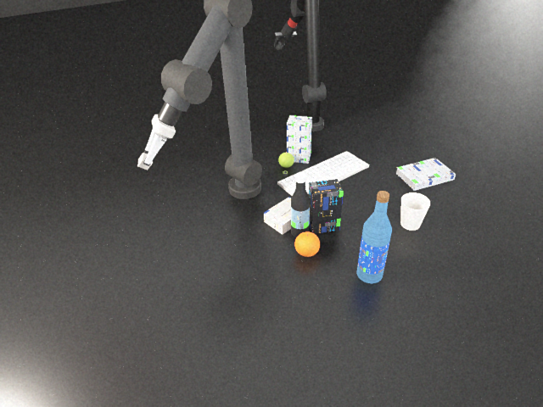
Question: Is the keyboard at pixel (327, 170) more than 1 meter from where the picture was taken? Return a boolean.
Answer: true

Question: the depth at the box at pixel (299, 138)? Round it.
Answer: roughly 1.7 meters

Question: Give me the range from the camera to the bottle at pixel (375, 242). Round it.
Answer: roughly 1.1 meters

